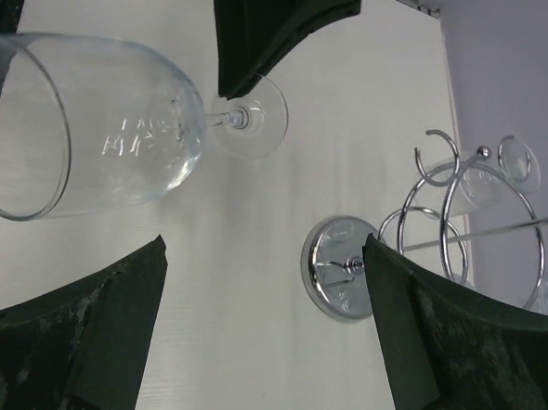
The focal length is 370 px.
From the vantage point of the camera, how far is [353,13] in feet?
0.89

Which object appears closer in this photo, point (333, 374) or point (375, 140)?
point (333, 374)

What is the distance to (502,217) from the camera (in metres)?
0.60

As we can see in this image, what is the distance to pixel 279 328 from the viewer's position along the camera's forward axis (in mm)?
460

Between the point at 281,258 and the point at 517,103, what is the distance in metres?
0.48

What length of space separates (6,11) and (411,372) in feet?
1.76

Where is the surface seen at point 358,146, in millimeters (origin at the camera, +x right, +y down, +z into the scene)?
(137, -95, 583)

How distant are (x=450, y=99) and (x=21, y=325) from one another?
2.587 feet

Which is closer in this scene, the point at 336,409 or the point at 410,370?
the point at 410,370

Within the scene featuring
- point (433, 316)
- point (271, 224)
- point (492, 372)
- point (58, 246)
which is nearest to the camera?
point (492, 372)

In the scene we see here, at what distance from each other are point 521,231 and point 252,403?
48.2cm

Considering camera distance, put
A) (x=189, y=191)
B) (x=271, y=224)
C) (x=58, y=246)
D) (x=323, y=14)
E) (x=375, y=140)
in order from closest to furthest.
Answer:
1. (x=323, y=14)
2. (x=58, y=246)
3. (x=189, y=191)
4. (x=271, y=224)
5. (x=375, y=140)

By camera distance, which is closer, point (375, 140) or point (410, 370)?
point (410, 370)

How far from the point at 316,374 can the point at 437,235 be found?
314 mm

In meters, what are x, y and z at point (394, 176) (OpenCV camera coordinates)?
(0.200, -0.047, 0.601)

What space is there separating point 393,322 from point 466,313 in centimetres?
4.1

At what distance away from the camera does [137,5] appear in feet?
1.58

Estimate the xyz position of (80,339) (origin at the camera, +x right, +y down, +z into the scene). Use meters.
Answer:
(-0.046, 0.032, 0.086)

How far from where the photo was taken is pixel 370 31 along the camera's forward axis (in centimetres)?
65.9

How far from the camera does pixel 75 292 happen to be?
0.09 meters

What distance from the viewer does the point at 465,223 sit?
65.0cm

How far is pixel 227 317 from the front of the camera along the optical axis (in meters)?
0.44

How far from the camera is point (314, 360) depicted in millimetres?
469
